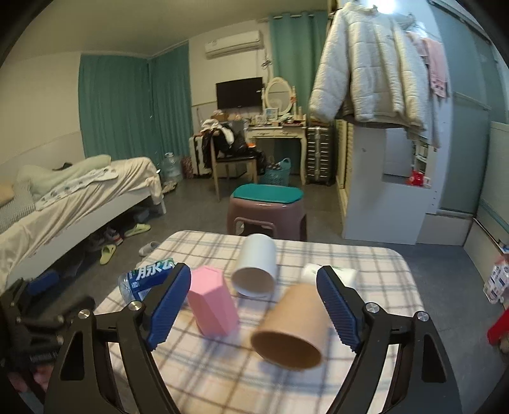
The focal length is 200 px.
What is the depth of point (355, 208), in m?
1.144
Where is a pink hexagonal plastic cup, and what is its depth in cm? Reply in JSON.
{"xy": [212, 306], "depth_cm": 21.5}
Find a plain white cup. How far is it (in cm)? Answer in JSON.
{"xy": [256, 267], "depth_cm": 28.0}
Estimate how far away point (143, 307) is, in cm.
6.8
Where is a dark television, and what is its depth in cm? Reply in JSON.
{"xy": [240, 92], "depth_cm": 242.3}
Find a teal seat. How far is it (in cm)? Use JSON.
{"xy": [268, 194], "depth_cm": 84.7}
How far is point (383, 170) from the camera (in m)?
0.975
